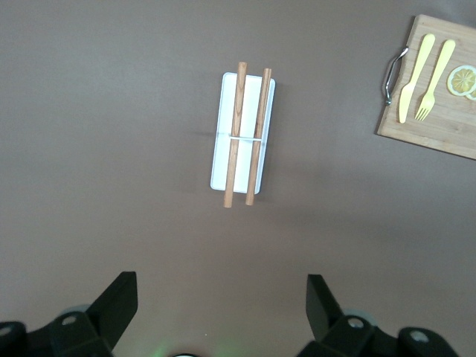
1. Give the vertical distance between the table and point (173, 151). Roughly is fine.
About 0 millimetres
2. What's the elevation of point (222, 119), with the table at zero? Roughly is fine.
About 21 millimetres
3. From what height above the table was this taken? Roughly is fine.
About 615 millimetres
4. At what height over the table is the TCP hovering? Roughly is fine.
About 465 millimetres
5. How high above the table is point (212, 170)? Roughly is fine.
About 16 millimetres
